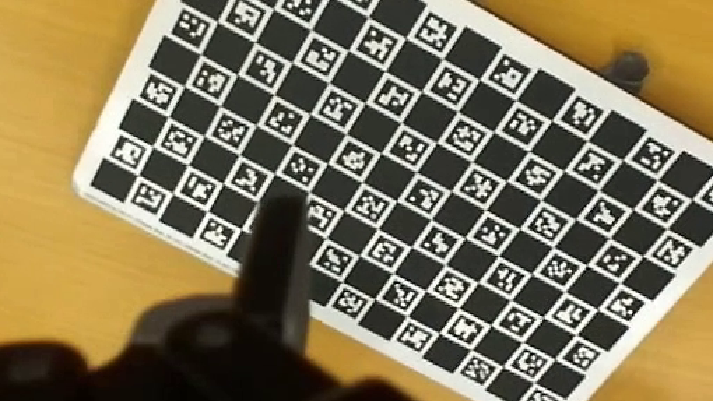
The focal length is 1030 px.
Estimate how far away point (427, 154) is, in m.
0.508
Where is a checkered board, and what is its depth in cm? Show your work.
Pixel: (529, 210)
Endpoints: (146, 25), (674, 302)
Apparent size = sqrt((674 - 146)^2 + (302 - 25)^2) = 596 px
Real size ≈ 30.2 cm
Depth = focal length * real size / apparent size = 1030 * 30.2 / 596 = 52.2 cm
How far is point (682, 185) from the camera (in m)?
0.497
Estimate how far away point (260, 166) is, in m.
0.523
